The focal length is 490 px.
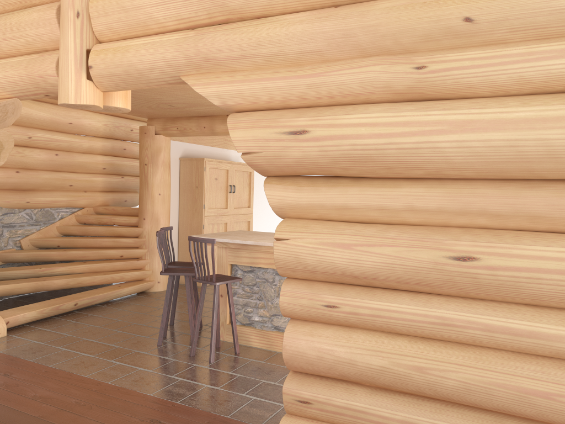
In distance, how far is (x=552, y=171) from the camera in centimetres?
286

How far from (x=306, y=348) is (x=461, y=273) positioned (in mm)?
1227

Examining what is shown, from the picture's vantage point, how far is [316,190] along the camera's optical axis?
11.8 feet

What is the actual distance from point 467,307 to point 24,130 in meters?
7.33

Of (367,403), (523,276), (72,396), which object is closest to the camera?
(523,276)

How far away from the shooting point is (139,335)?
6.06 m

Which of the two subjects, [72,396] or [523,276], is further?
[72,396]

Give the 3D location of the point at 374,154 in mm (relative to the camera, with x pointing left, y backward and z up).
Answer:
(-613, -3267, 381)

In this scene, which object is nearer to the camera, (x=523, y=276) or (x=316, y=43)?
(x=523, y=276)

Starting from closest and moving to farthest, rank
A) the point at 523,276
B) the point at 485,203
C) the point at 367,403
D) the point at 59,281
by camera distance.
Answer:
the point at 523,276, the point at 485,203, the point at 367,403, the point at 59,281

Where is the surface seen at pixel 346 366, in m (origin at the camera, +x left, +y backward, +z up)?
(-0.45, -3.41, -1.08)

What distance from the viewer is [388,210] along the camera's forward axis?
337 centimetres

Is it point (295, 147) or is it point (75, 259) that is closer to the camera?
point (295, 147)

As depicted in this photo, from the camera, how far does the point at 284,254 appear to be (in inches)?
142

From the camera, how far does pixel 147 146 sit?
855 cm

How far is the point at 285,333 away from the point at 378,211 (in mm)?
1139

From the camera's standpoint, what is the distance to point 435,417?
125 inches

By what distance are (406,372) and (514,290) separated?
0.86 meters

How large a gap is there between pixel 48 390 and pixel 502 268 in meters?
3.90

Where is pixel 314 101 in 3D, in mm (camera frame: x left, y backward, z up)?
(-238, -3611, 812)

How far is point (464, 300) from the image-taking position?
124 inches

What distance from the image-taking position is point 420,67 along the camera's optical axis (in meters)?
3.19

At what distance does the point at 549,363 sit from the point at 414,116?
171 cm
